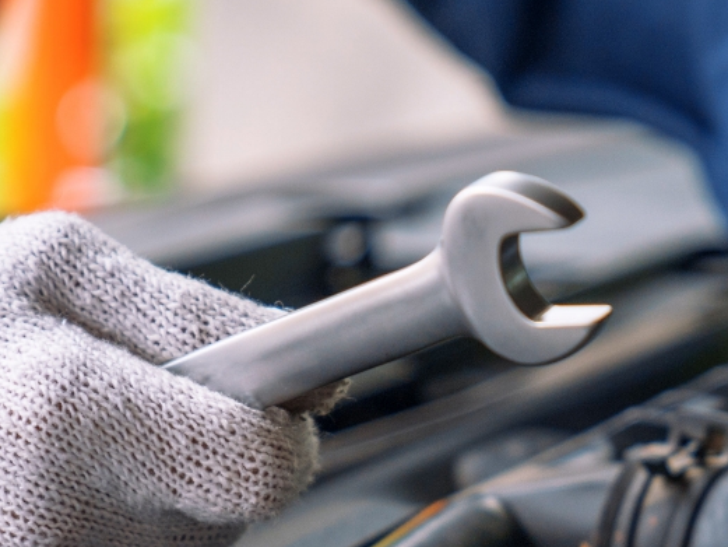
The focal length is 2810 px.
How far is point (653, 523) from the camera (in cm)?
60.1
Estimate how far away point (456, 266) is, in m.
0.498
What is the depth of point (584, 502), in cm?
61.2
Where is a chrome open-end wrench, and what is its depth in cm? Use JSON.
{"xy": [417, 307], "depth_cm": 50.2}
